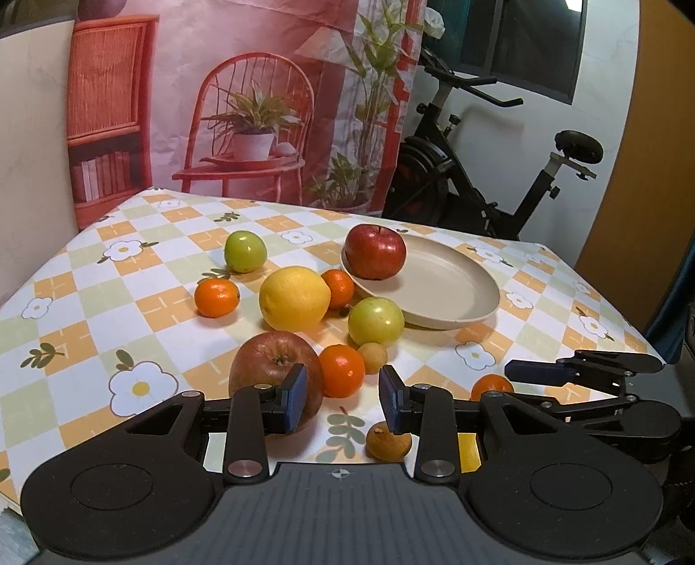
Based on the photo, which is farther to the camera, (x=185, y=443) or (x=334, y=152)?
(x=334, y=152)

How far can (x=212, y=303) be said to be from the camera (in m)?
0.265

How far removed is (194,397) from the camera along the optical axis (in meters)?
0.091

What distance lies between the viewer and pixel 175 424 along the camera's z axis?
7.1 centimetres

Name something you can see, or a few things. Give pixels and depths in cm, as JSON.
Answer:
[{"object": "green apple", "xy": [376, 321], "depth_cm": 26.5}, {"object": "exercise bike", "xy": [457, 174], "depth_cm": 131.8}, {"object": "lemon", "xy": [294, 298], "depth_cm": 25.7}, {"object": "brown-red apple", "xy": [269, 362], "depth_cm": 17.8}, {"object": "small brown fruit", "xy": [372, 351], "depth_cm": 24.7}]

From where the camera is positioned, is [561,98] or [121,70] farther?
[561,98]

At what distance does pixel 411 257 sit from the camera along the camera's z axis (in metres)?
0.440

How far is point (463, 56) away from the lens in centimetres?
147.0

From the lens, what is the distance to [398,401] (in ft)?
0.357

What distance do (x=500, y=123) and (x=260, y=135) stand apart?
3.757 ft

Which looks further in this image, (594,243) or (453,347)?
(594,243)

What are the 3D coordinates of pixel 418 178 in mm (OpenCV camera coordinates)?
(321, -476, 1421)

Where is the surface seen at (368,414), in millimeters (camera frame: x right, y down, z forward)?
(15, 95, 223)

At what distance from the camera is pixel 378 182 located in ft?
4.527

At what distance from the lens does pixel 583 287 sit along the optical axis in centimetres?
50.7

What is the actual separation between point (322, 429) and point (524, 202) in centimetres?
124.6

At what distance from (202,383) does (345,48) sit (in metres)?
1.105

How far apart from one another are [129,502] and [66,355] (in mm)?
252
